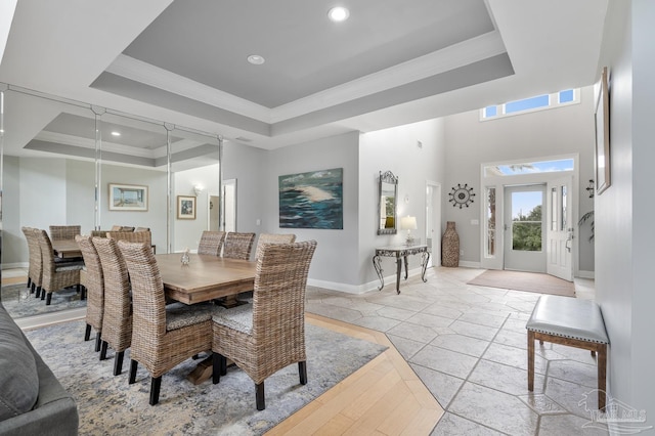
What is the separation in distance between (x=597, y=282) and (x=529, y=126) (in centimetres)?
538

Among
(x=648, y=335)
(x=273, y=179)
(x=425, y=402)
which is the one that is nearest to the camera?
(x=648, y=335)

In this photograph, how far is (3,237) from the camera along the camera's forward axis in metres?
3.28

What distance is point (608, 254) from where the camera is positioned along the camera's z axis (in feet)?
6.21

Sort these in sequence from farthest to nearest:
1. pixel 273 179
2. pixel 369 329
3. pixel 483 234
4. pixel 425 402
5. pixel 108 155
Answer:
1. pixel 483 234
2. pixel 273 179
3. pixel 108 155
4. pixel 369 329
5. pixel 425 402

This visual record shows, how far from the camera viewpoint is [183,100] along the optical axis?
395cm

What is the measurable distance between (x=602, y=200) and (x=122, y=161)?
5108 mm

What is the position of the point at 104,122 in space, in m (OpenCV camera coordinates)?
(-2.82, -1.21, 3.90)

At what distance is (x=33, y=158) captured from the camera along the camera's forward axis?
354 centimetres

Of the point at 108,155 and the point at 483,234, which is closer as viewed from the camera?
the point at 108,155

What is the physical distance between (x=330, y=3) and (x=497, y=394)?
318 cm

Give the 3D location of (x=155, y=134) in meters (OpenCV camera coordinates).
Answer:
(-2.47, -1.19, 4.41)

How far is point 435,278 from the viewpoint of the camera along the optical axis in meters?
6.05

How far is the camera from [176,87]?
3.83 metres

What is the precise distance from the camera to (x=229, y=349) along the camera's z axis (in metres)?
2.00

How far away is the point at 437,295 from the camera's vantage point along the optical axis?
475 cm

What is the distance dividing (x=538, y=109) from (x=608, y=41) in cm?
569

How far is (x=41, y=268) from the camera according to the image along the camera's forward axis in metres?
3.54

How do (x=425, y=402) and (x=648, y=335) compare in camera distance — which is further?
(x=425, y=402)

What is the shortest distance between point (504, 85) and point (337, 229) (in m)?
2.92

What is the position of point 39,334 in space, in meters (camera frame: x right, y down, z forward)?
(-2.86, 1.15, 3.06)

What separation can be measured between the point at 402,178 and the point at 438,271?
2406 mm

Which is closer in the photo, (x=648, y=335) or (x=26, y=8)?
(x=648, y=335)
